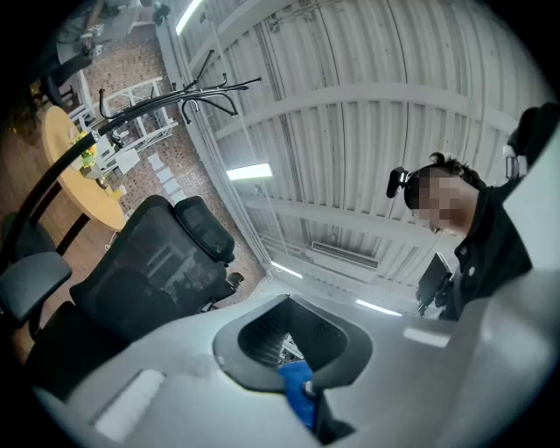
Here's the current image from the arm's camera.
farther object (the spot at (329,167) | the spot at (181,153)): the spot at (181,153)
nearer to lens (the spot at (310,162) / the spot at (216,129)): the spot at (310,162)
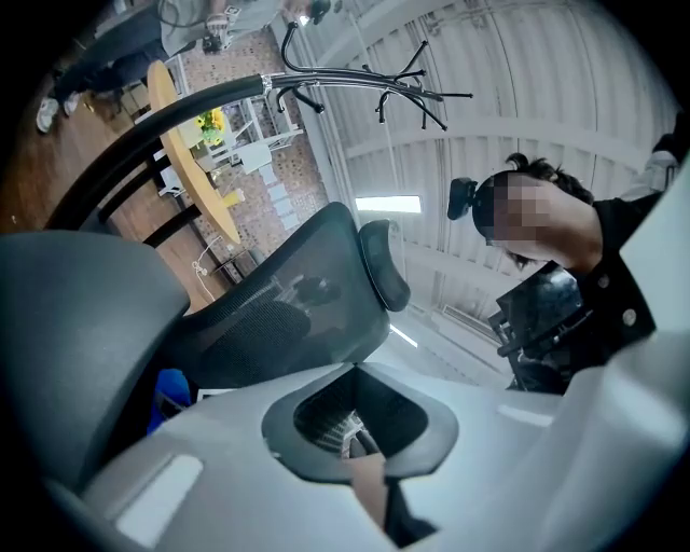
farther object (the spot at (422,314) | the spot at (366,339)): the spot at (422,314)
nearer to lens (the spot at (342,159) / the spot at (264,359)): the spot at (264,359)
